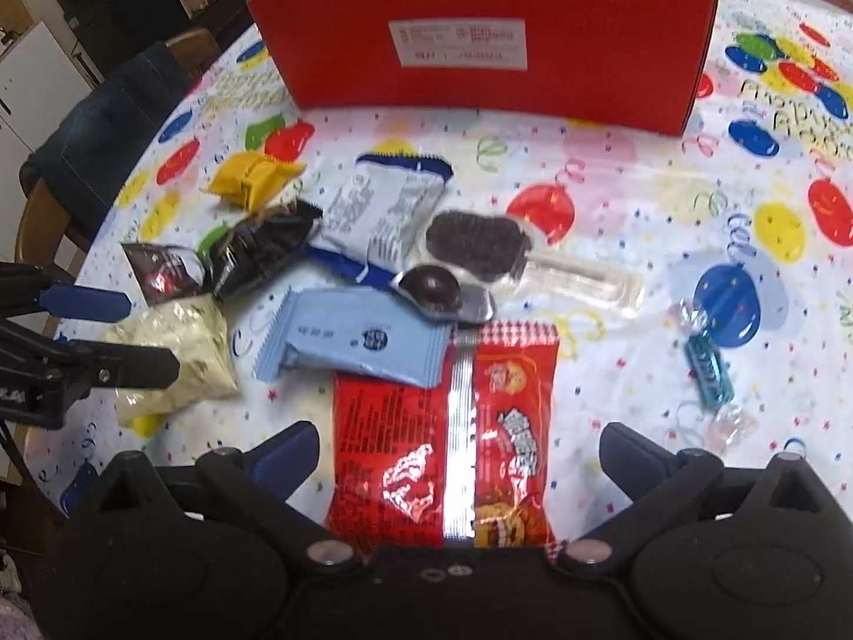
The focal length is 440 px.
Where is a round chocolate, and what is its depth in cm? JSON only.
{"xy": [435, 288], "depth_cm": 19.5}
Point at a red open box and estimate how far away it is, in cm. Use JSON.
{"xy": [489, 47], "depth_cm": 21.5}
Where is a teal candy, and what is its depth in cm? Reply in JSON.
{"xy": [706, 370], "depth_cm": 17.2}
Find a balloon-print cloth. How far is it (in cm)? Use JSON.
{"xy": [736, 205], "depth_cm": 21.0}
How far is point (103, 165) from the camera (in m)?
0.407
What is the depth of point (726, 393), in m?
0.165
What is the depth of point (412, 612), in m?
0.046
